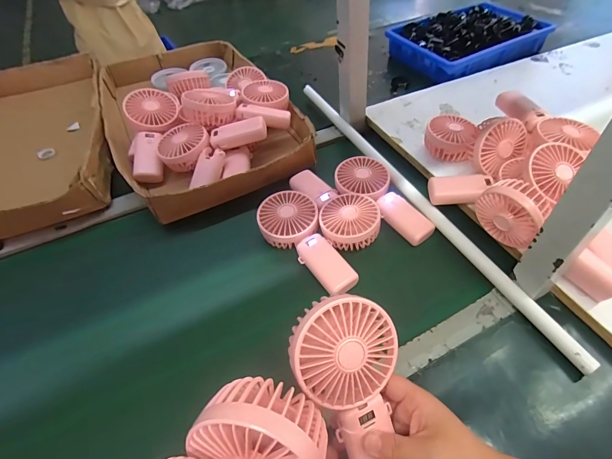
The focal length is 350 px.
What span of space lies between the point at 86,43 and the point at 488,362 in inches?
75.59

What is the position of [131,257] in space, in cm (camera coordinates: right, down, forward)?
(-33.2, 5.5, 70.7)

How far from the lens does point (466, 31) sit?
2.653 feet

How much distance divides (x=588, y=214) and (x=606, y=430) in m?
0.230

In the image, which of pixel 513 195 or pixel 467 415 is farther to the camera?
pixel 513 195

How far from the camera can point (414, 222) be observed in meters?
0.495

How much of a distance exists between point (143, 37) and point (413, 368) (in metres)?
1.774

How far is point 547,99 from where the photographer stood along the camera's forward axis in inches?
26.37

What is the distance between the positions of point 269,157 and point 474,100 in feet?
1.402

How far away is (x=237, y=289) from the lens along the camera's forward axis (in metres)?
0.830

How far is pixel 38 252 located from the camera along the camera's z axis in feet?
1.931

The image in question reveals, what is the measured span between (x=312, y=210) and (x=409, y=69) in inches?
20.59

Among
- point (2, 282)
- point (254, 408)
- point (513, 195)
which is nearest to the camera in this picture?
point (254, 408)

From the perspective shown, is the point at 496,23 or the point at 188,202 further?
the point at 496,23

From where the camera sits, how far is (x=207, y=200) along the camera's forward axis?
543mm

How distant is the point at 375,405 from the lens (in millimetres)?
291

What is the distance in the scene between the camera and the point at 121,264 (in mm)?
695

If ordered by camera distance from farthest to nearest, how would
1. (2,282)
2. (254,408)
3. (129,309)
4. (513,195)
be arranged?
1. (129,309)
2. (2,282)
3. (513,195)
4. (254,408)

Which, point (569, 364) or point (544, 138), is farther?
point (544, 138)

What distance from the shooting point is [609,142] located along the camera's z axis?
25.2 centimetres

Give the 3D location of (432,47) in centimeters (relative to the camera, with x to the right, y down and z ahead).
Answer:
(30.0, -42.8, 79.0)

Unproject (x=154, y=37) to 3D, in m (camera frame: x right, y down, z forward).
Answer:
(-0.667, -0.857, 1.626)

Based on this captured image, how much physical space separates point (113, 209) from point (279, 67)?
0.541m
